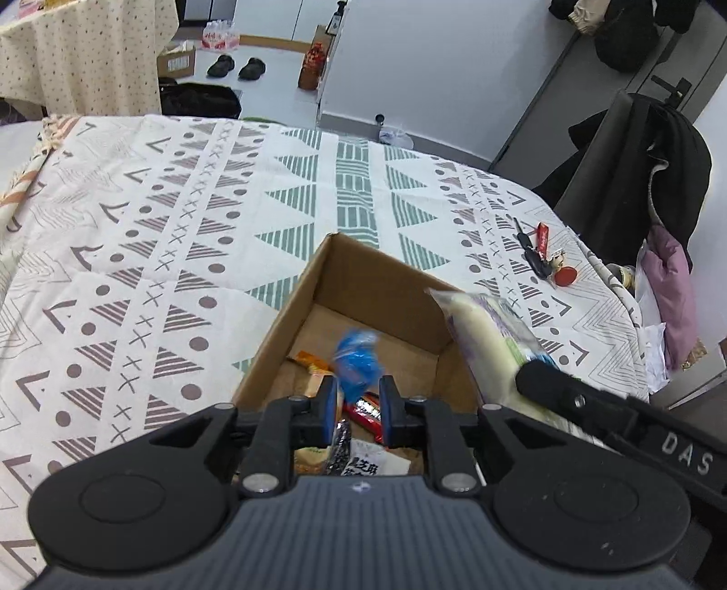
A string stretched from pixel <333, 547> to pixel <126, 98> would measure 0.926 meters.
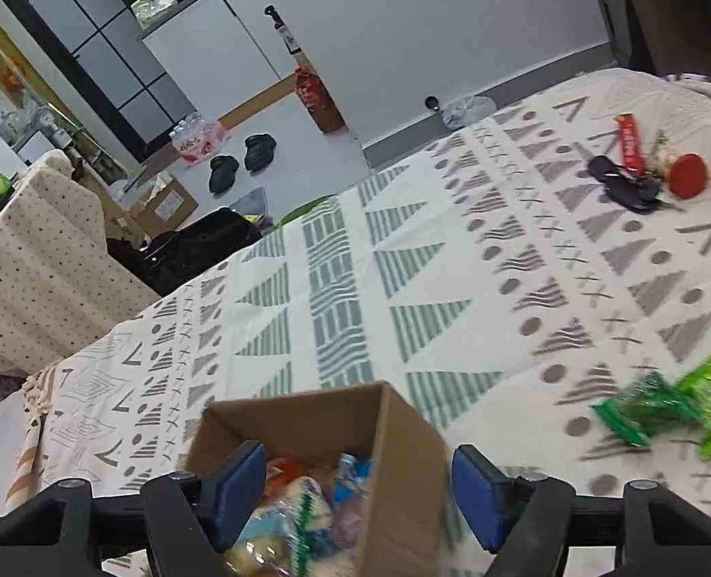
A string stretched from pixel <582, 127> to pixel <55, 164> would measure 1.053 meters.
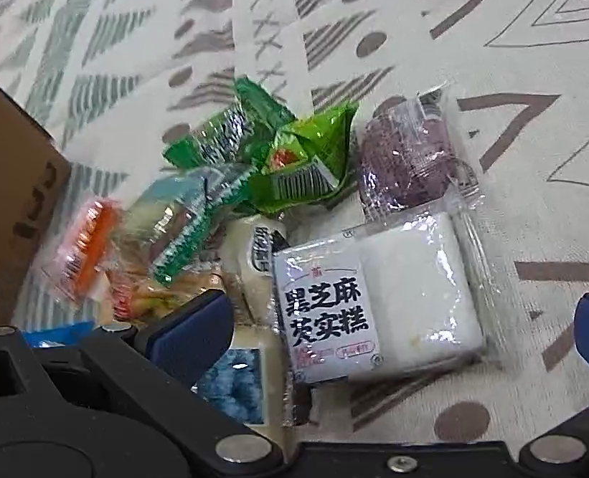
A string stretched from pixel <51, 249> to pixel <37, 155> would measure 0.056 meters.
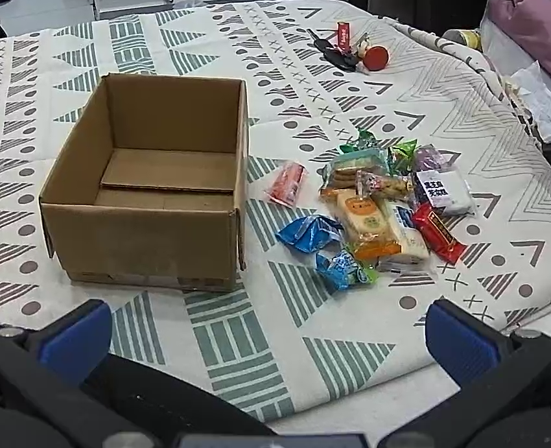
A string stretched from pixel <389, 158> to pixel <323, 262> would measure 0.143 meters.
